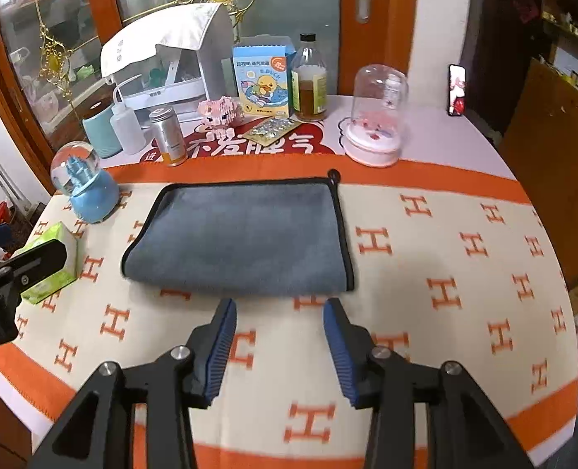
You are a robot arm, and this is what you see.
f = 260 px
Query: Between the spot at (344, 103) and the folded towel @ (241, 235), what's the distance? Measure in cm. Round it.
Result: The 3D distance between the spot at (344, 103) and the folded towel @ (241, 235) comes to 47 cm.
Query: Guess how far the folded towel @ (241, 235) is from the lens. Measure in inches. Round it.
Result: The folded towel @ (241, 235) lies at roughly 13 in from the camera.
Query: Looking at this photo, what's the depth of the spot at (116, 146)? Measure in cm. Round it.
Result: Seen from the camera, the spot at (116, 146) lies at a depth of 49 cm.
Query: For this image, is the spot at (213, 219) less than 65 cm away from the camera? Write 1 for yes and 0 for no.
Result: 1
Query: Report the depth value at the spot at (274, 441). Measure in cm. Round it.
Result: From where the picture was taken, the spot at (274, 441) is about 19 cm away.
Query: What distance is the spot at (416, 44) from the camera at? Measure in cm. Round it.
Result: The estimated depth of the spot at (416, 44) from the camera is 46 cm.
